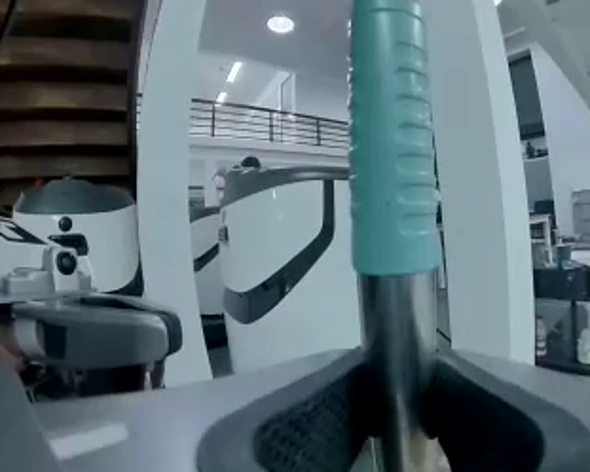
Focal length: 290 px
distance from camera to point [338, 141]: 704 centimeters
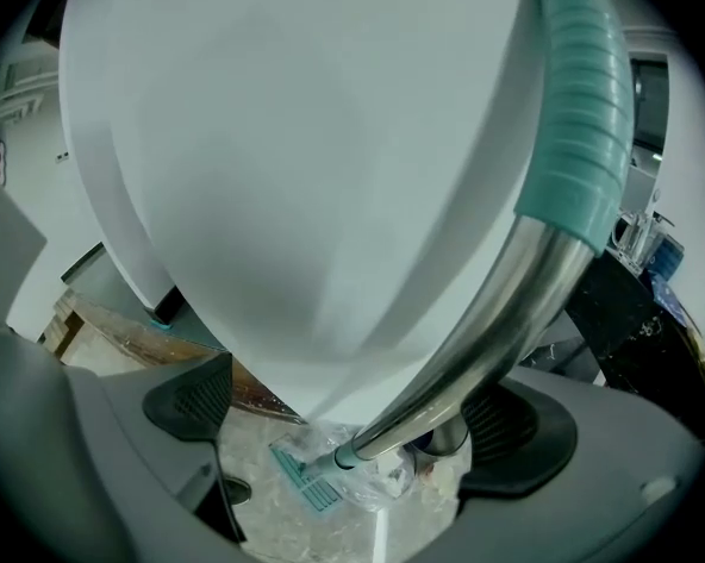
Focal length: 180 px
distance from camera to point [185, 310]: 69 centimeters
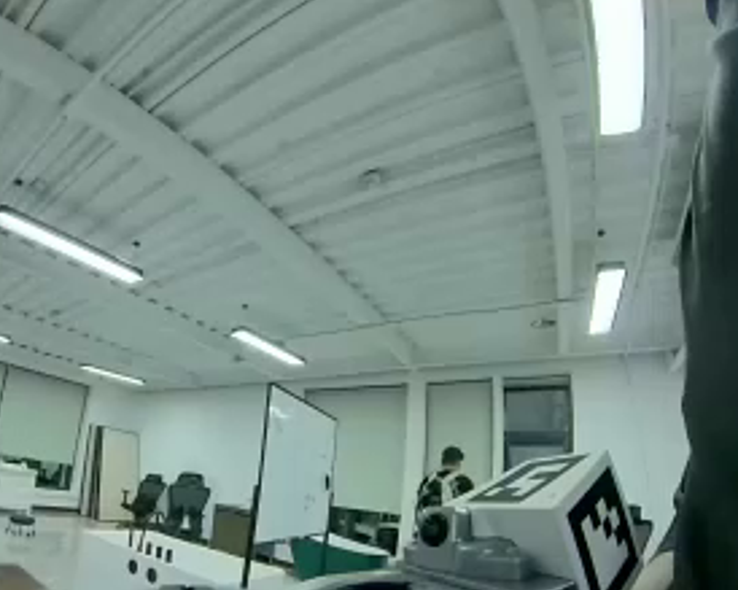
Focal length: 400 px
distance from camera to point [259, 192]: 258 centimeters
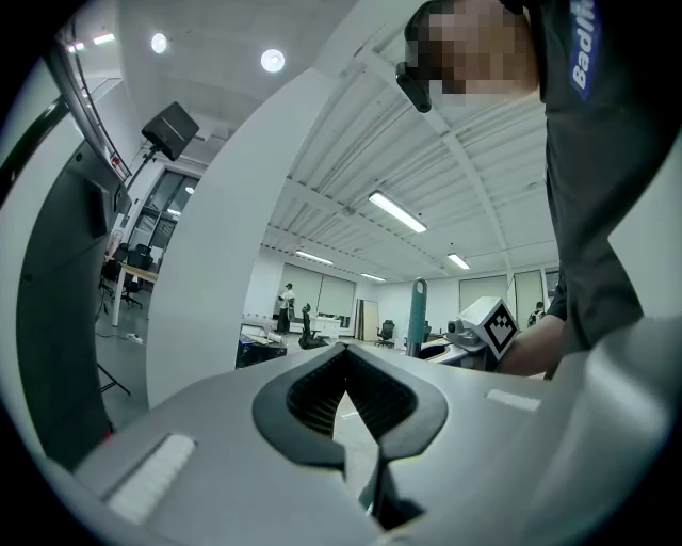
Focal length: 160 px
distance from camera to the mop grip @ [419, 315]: 20 centimeters
